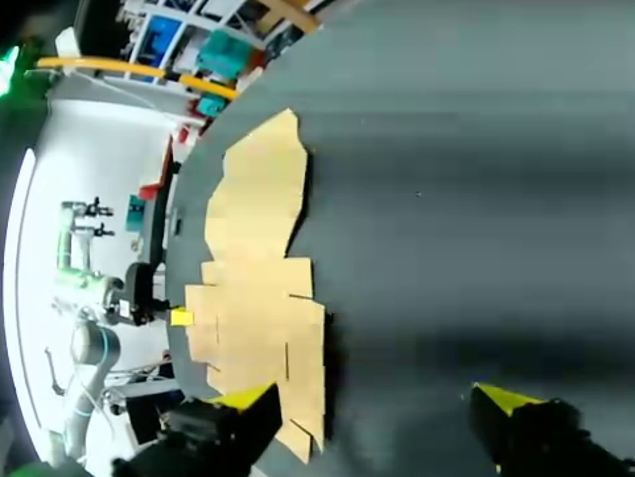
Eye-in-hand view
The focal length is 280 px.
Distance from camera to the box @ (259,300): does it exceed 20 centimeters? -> Yes
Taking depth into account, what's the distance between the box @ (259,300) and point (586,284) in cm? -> It comes to 31.0 centimeters.
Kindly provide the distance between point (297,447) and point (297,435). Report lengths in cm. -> It comes to 1.9 centimeters.
